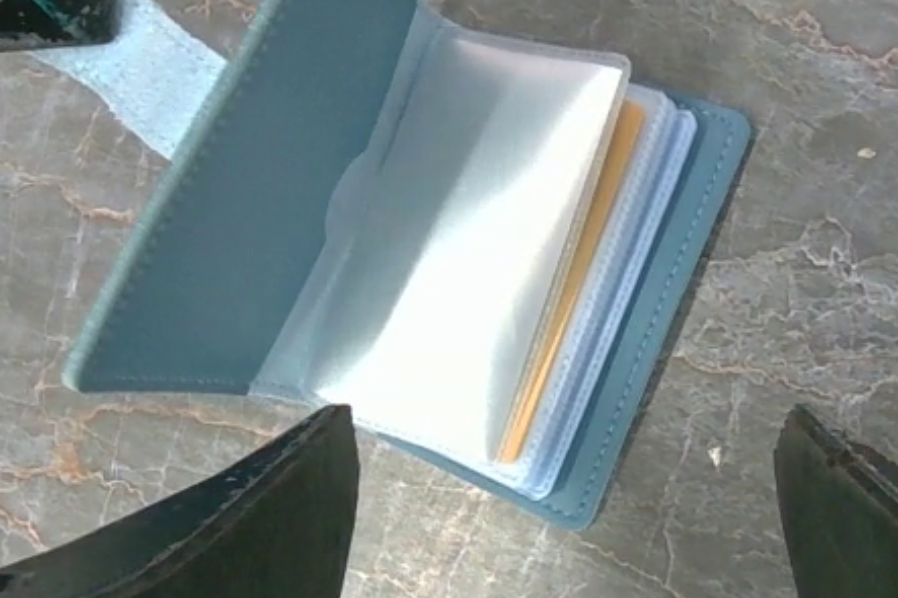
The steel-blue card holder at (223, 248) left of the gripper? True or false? true
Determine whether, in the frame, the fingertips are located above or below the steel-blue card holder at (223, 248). below
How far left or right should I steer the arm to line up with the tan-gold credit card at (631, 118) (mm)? right by 14
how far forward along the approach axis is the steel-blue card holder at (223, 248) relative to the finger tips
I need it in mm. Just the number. 33
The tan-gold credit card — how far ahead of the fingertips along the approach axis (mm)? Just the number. 79
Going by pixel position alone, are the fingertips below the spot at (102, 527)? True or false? false
